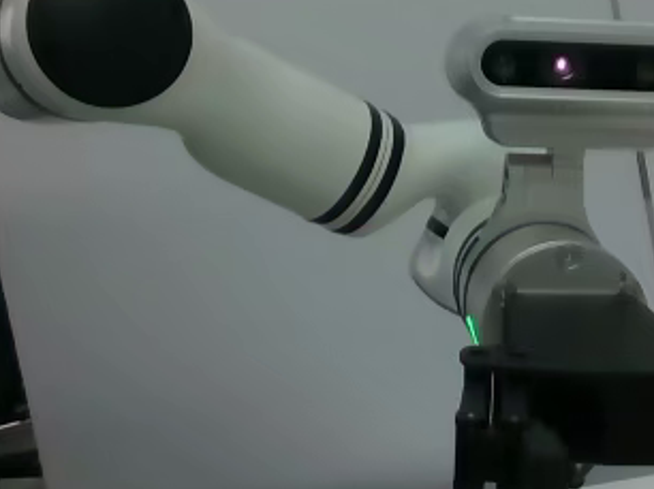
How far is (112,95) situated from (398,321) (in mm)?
430

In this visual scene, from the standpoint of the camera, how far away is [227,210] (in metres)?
0.864

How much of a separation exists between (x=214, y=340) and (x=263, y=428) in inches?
2.69

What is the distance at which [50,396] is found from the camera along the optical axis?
0.902m

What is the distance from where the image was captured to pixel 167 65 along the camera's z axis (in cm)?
47.1

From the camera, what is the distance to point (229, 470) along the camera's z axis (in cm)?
89.6

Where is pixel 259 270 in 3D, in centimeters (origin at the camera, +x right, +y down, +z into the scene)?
(-4.4, 1.7, 86.9)

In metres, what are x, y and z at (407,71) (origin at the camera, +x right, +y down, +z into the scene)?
(0.052, -0.113, 0.837)

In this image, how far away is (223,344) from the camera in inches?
34.69

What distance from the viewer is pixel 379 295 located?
86.2cm

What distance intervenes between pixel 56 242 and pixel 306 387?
7.55 inches

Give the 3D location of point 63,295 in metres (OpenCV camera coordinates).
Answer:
(-0.175, 0.033, 0.888)

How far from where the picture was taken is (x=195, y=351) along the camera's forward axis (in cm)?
88.4

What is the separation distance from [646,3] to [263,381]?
356 millimetres

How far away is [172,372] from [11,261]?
129 mm

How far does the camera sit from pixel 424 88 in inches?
32.99

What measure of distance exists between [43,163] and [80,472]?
21.2cm

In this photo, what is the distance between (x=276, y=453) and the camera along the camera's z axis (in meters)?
0.890
